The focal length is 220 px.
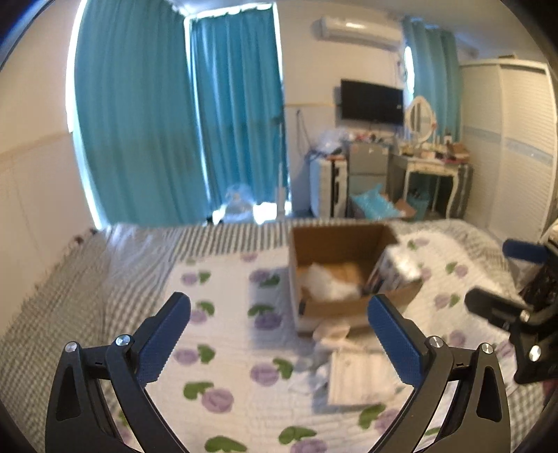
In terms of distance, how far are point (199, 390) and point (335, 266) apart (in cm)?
37.9

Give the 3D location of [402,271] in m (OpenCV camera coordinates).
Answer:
(0.203, 0.059, 0.303)

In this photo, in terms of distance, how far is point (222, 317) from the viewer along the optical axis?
1.241 feet

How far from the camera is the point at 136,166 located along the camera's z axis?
1.069 metres

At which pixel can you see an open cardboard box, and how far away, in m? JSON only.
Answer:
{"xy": [348, 244], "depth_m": 0.454}

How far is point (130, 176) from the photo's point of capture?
1.020m

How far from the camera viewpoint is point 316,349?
29.1 cm

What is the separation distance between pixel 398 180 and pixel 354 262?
1867mm

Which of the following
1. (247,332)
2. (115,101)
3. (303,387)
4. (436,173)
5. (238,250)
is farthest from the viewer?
(436,173)

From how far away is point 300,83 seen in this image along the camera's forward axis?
1.730 metres

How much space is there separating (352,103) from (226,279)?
2.064 metres

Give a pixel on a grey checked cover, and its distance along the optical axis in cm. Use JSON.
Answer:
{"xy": [133, 254], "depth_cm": 52.6}

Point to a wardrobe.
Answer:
(515, 146)

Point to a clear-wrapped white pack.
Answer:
(397, 266)

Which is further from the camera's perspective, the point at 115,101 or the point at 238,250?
the point at 115,101

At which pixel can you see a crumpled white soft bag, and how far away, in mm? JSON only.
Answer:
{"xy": [327, 284], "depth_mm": 360}

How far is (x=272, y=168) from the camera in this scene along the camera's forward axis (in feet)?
7.299

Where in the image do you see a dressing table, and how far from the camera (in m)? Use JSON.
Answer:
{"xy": [432, 167], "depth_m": 1.633}

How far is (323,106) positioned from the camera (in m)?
1.830

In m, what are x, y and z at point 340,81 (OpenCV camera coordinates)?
(0.617, -1.482, 1.619)

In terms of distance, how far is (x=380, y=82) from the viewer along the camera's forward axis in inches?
63.97

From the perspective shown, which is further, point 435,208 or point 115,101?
point 435,208

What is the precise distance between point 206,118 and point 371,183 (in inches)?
69.79
